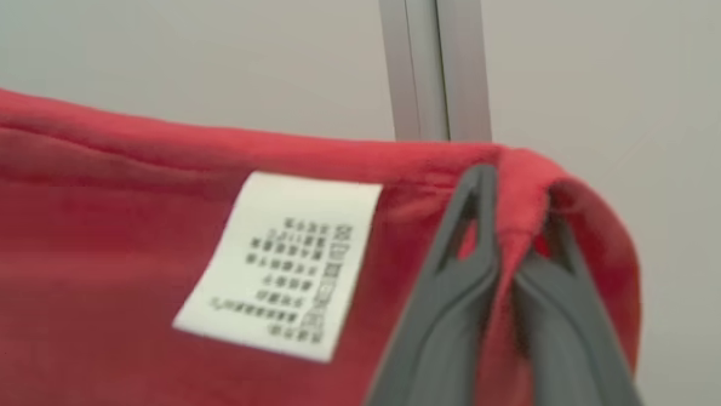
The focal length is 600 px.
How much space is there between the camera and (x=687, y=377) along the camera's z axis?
373mm

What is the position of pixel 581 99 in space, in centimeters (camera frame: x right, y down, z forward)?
(13.7, -6.5, 35.2)

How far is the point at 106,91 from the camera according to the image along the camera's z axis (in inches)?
20.10

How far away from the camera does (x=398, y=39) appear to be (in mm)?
404

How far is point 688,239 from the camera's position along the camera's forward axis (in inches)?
13.63

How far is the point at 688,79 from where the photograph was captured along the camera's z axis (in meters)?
0.32

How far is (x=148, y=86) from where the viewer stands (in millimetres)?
493

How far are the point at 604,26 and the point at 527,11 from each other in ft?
0.16

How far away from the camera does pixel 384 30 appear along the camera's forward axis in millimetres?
407

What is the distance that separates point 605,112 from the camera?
347mm

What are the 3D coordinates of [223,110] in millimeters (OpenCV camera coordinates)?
(-98, -70, 468)

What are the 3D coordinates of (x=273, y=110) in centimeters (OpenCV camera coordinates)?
(-6.1, -6.8, 45.0)

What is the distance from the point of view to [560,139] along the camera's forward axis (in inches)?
14.35
